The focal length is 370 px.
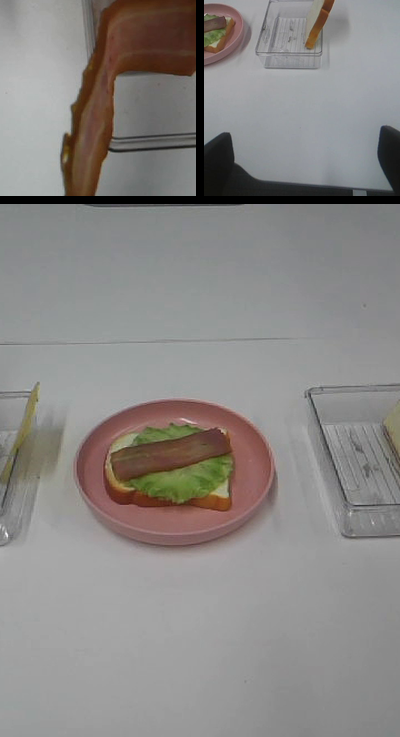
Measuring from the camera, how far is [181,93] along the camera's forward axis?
207 mm

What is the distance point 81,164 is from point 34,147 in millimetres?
116

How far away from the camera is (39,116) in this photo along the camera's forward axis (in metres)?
0.214

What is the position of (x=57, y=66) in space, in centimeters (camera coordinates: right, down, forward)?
(-2.1, -1.7, 19.7)

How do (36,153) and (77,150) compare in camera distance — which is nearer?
(77,150)

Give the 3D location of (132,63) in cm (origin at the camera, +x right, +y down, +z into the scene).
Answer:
(1.7, -1.7, 18.7)

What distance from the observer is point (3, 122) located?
0.216m

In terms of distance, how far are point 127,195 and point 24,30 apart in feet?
0.417

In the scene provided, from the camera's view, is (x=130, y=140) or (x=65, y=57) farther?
(x=130, y=140)

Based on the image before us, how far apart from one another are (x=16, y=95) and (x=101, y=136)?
0.289ft

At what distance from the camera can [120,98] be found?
209 mm

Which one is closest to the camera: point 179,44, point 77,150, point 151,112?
point 77,150

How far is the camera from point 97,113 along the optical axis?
12.9 centimetres

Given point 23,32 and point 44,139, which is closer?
point 23,32

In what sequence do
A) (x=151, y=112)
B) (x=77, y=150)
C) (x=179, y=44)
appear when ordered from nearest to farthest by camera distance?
(x=77, y=150) < (x=179, y=44) < (x=151, y=112)

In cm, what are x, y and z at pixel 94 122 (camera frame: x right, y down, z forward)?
(-0.1, 0.8, 12.5)

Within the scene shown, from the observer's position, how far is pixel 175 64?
7.51 inches

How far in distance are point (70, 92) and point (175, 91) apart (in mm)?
58

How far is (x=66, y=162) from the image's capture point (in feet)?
0.370

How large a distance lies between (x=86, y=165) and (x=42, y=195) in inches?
5.45

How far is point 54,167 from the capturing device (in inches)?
9.25

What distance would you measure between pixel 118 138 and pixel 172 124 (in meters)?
0.032

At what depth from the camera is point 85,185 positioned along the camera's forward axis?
0.118 m
